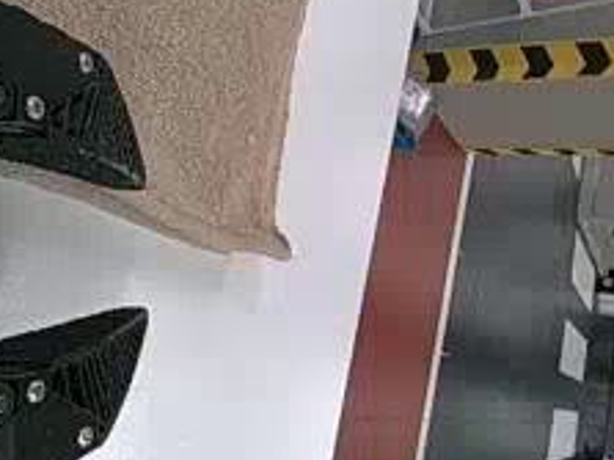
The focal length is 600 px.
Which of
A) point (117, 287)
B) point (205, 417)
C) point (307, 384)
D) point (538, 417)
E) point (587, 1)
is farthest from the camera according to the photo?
point (538, 417)

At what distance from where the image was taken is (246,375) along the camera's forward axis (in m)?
0.32

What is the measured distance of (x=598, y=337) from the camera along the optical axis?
26.473 feet

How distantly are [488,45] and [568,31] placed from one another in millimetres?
275

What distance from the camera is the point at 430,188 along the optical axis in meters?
2.65

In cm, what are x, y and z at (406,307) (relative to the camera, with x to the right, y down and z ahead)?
(42.3, 32.8, 250.5)

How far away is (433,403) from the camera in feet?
9.47

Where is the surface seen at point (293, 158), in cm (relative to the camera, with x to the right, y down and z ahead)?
(-0.7, -3.9, 33.1)

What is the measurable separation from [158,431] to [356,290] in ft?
0.58

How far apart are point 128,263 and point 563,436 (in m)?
7.05

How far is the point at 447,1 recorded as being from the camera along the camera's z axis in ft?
7.35

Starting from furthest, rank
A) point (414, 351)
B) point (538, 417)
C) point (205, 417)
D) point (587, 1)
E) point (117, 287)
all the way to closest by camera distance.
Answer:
1. point (538, 417)
2. point (414, 351)
3. point (587, 1)
4. point (205, 417)
5. point (117, 287)

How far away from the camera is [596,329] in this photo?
7831 mm

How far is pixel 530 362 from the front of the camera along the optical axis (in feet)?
15.23

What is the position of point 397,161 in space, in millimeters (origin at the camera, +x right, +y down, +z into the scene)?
(358, -267, 2328)

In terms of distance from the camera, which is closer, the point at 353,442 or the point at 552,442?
the point at 353,442

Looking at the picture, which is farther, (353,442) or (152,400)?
(353,442)

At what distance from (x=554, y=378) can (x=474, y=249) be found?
311.0cm

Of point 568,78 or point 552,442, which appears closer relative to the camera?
point 568,78

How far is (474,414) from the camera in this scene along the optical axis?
3.49m

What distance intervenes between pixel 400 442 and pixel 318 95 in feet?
8.13

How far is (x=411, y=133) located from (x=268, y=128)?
190.4 cm

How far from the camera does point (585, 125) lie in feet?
7.69
